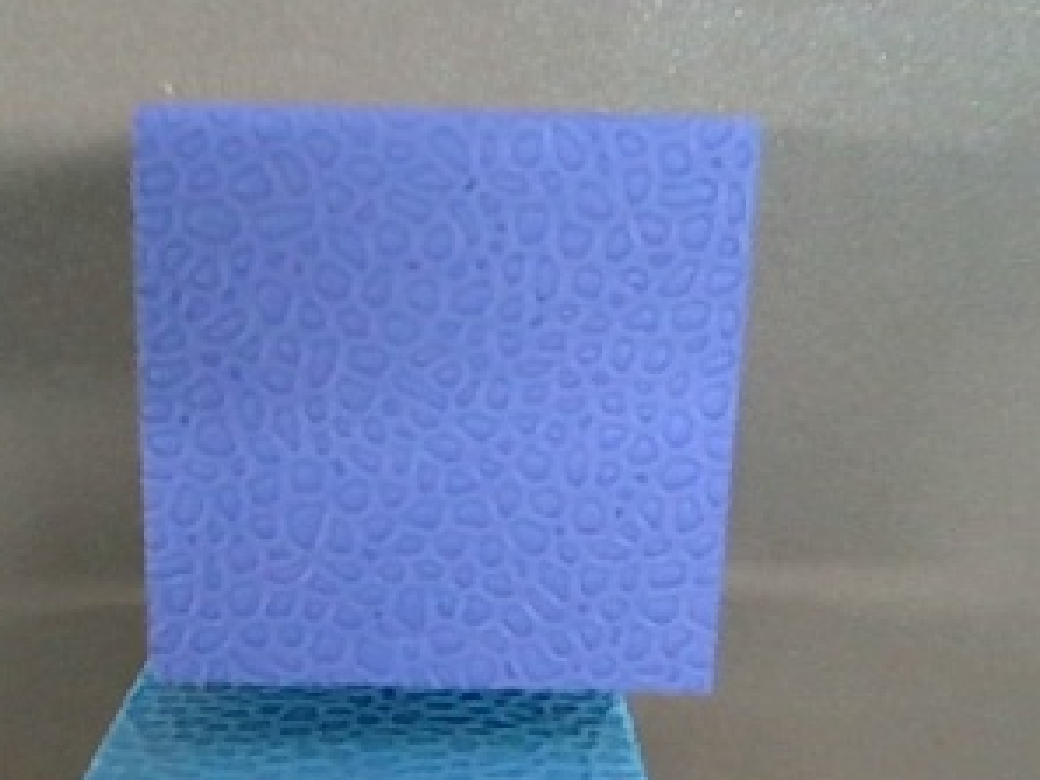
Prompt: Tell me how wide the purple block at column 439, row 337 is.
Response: 5.8 cm.

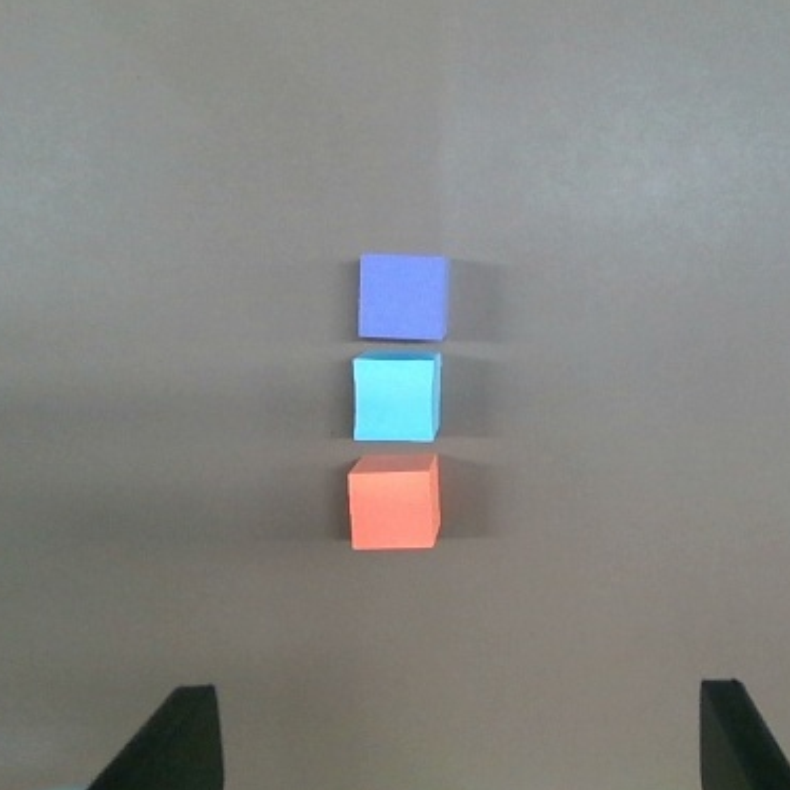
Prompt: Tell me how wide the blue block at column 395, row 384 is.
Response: 6.2 cm.

